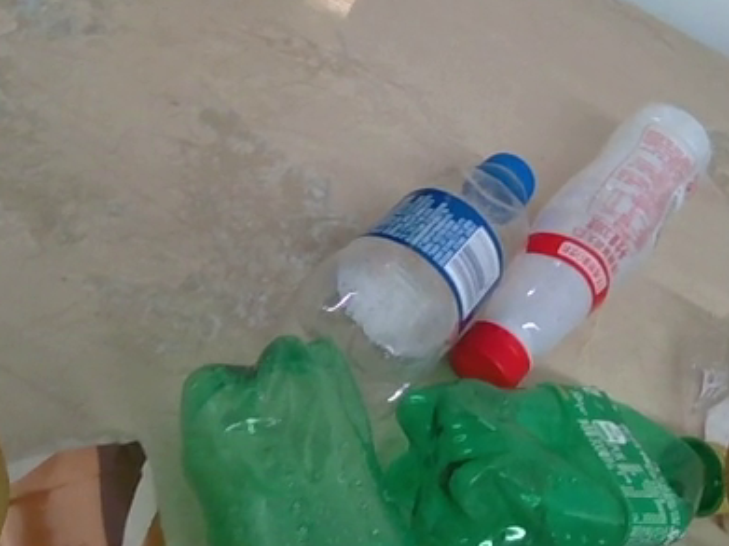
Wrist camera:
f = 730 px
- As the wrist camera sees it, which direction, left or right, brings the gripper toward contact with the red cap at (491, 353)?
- right
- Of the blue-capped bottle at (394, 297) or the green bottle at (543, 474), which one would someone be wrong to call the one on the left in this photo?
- the green bottle
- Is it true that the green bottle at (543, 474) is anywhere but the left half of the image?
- yes
